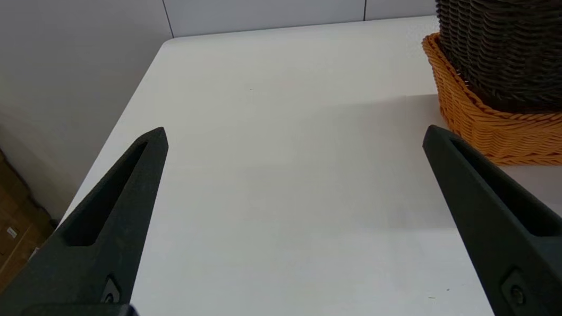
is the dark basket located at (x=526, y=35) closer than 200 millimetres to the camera no
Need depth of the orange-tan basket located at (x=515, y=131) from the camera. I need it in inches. Approximately 12.1 inches.
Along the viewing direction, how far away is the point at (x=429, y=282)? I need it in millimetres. About 285 millimetres from the camera.
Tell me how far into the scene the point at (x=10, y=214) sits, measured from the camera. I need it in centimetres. Close to 95.9 centimetres.
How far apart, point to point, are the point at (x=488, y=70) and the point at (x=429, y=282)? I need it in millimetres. Estimated: 194 millimetres.
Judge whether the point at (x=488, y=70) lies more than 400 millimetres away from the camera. no
